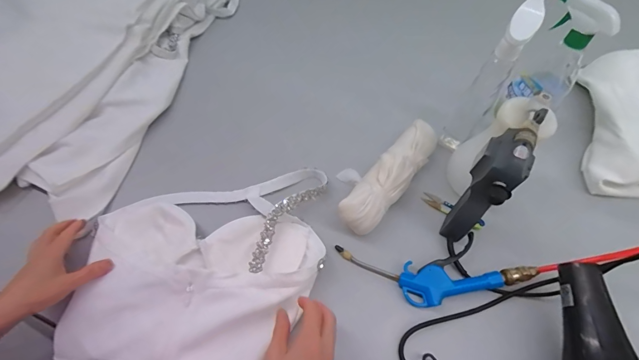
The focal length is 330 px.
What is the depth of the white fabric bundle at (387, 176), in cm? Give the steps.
Endpoints: (423, 120), (341, 220)
True span ≈ 21.5 cm
Span in the image = sqrt((423 - 341)^2 + (220 - 120)^2) = 129 px
Depth = focal length * true span / span in the image = 330 * 21.5 / 129 = 55.0 cm
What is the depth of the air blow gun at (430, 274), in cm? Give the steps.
Endpoints: (335, 245), (536, 273)
True span ≈ 29.9 cm
Span in the image = sqrt((536 - 335)^2 + (273 - 245)^2) = 203 px
Depth = focal length * true span / span in the image = 330 * 29.9 / 203 = 48.6 cm
